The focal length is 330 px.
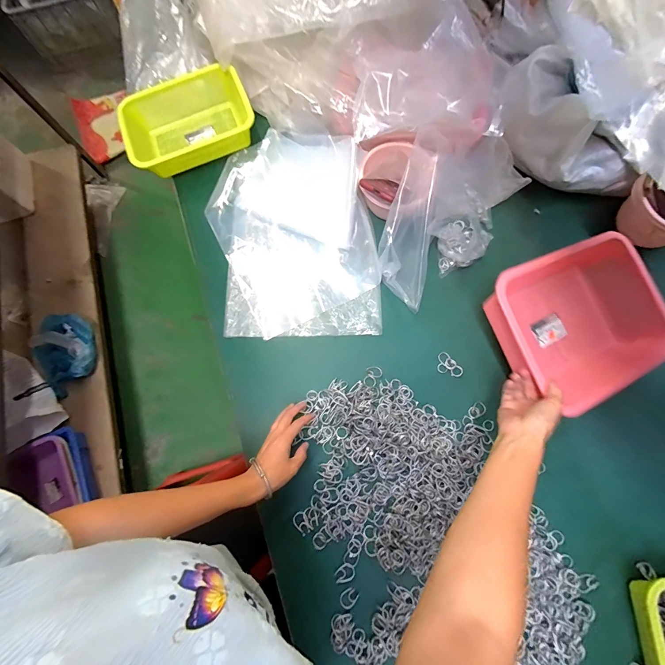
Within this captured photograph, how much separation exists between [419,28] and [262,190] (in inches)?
16.88

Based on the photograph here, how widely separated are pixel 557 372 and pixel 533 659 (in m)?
0.427

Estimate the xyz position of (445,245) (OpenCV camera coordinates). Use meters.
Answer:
(0.224, -0.173, 0.646)

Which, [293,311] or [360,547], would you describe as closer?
[360,547]

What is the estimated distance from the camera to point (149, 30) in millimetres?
741

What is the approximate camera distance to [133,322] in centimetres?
147.3

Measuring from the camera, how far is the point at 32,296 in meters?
1.249

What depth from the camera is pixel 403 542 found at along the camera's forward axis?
521mm

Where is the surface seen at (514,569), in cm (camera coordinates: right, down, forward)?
(16.8, 21.9, 30.2)

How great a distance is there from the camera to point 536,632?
19.24 inches

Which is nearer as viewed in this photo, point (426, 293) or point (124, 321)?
point (426, 293)

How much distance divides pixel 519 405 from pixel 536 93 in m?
0.593

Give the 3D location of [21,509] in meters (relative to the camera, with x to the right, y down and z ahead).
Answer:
(-0.278, 0.158, 0.292)

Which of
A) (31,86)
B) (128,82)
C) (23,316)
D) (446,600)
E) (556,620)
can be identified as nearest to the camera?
(446,600)

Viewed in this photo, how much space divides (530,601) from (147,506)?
57.3 cm

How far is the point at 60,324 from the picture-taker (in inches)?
44.48

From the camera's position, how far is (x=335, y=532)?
1.756 feet

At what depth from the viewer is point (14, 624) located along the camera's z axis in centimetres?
16.9

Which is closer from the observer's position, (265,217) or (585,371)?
(585,371)

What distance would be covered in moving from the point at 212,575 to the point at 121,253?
173.0 centimetres

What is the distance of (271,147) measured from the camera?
708mm

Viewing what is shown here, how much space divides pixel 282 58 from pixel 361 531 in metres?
0.973

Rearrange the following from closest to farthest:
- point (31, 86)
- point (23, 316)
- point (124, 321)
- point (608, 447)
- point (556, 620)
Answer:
point (556, 620), point (608, 447), point (23, 316), point (124, 321), point (31, 86)
